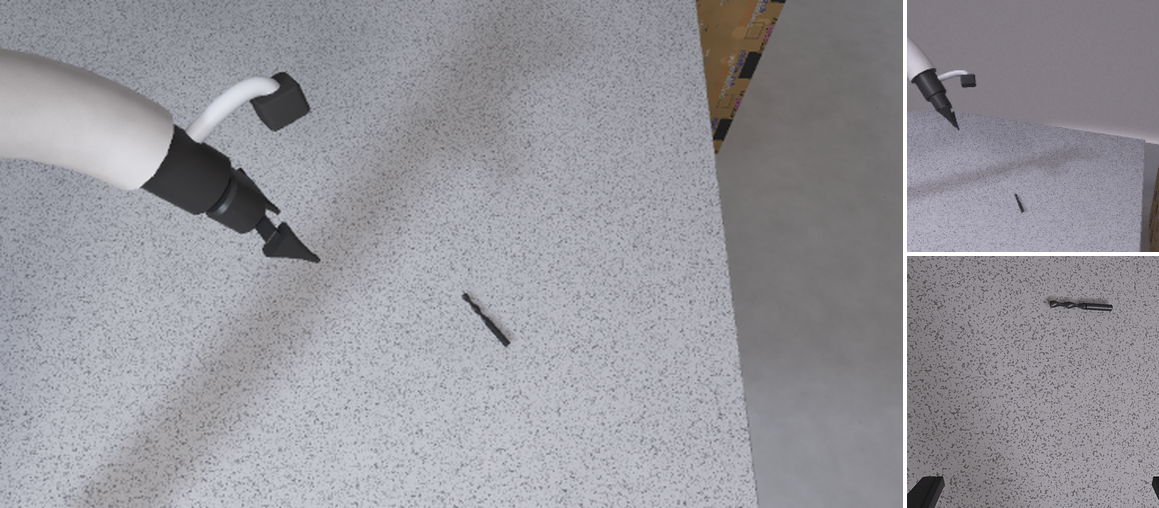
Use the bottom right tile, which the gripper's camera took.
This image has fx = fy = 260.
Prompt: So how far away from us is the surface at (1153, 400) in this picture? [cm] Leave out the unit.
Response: 28.3

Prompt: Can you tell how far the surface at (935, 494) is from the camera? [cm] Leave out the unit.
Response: 8.8

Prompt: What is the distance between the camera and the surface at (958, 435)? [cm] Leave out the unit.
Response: 23.0

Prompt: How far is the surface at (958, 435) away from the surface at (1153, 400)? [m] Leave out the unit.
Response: 0.206

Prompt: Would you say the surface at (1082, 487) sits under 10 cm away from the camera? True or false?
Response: false

